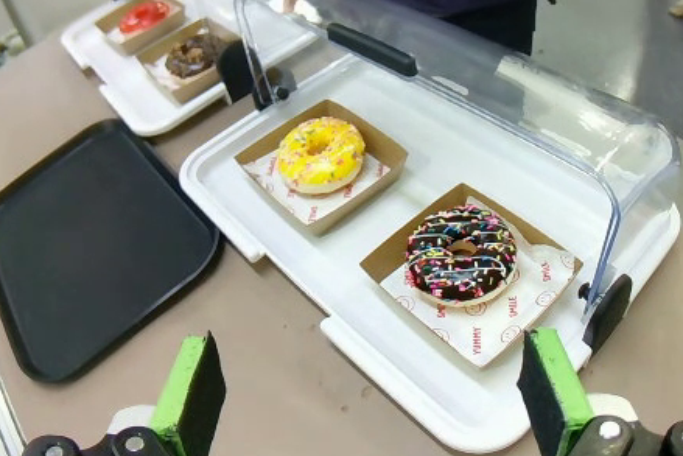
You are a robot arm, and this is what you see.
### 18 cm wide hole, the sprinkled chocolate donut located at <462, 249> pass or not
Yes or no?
yes

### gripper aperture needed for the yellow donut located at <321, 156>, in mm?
Around 89 mm, I'd say.

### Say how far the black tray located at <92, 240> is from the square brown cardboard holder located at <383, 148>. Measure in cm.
About 34.5 cm.

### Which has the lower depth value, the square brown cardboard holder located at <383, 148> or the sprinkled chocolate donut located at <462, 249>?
The sprinkled chocolate donut is in front.

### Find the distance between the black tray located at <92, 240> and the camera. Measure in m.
Maybe 0.561 m.

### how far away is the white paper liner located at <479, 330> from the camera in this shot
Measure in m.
The depth is 0.432 m.

